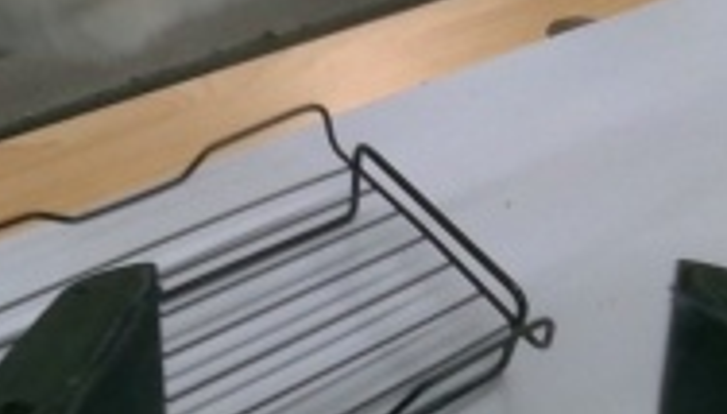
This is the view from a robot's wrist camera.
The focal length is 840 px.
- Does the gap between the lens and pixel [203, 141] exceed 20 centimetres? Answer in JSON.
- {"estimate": true}
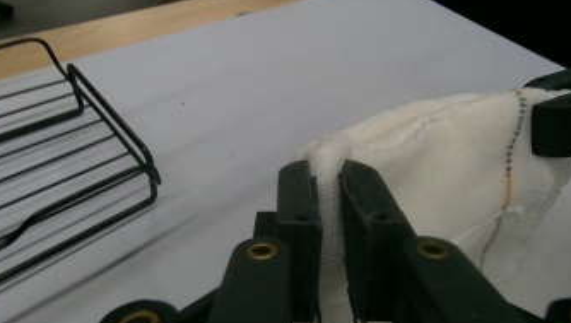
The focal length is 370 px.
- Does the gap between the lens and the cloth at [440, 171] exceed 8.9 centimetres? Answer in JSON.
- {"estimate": true}
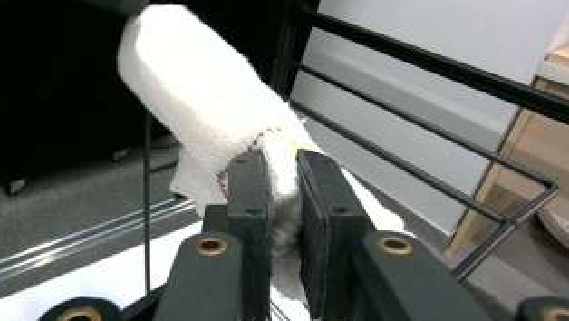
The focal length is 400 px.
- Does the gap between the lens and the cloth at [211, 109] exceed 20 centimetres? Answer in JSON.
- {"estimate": false}
